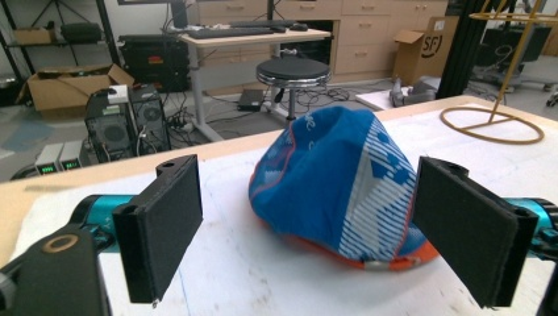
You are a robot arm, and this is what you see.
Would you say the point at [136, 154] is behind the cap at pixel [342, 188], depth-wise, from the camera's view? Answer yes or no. yes
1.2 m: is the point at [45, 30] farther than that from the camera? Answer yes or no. yes
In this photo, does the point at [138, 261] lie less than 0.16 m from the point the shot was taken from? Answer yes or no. yes
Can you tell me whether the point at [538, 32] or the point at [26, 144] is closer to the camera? the point at [26, 144]
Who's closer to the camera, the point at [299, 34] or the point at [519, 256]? the point at [519, 256]
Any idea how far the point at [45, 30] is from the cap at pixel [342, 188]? 2.97 m
